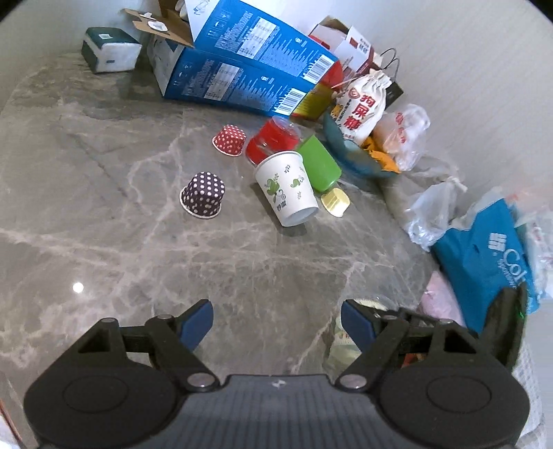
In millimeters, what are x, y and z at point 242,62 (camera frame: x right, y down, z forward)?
(-55, -308, 353)

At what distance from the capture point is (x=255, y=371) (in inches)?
7.93

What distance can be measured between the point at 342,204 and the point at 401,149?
10.91 inches

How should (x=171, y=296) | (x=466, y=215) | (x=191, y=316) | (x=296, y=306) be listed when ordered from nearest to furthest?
(x=191, y=316), (x=171, y=296), (x=296, y=306), (x=466, y=215)

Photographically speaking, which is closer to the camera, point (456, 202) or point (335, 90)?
point (335, 90)

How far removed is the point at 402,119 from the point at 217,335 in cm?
57.4

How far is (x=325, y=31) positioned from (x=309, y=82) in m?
0.309

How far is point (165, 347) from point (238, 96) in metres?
0.468

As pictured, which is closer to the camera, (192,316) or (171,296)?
(192,316)

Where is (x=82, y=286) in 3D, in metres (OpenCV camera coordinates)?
(-0.150, 0.032, 0.156)

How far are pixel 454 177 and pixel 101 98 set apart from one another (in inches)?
33.10

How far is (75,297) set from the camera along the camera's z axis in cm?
14.9

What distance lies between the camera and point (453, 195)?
0.603m

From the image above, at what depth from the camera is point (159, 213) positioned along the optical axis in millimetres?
234

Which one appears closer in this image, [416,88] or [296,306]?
[296,306]

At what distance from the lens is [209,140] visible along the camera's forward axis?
345 millimetres

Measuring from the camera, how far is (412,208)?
0.537 meters

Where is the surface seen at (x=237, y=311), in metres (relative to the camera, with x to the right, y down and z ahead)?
(-0.034, 0.060, 0.226)

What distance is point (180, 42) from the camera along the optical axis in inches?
10.54

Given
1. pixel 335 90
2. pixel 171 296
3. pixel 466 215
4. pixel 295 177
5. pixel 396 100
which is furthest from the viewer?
pixel 396 100

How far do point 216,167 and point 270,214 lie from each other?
9.5 centimetres

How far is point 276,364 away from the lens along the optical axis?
216 millimetres

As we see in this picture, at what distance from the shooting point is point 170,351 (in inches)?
2.84
